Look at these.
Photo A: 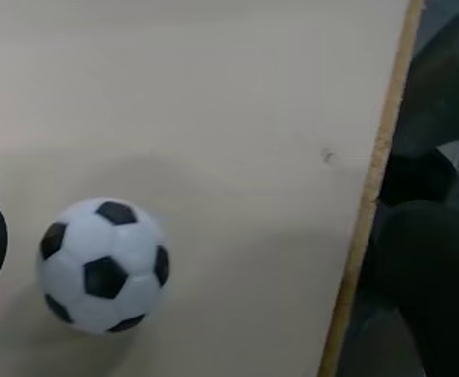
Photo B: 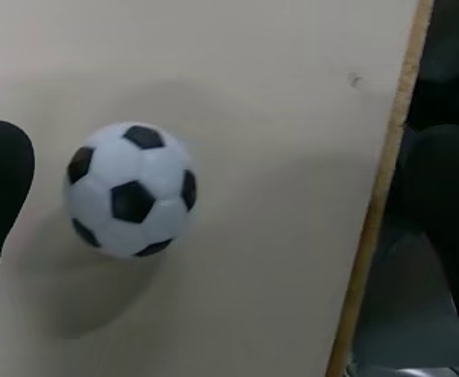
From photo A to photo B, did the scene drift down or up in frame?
up

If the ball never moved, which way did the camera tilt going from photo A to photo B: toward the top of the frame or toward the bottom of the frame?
toward the bottom of the frame

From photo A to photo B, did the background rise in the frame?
yes

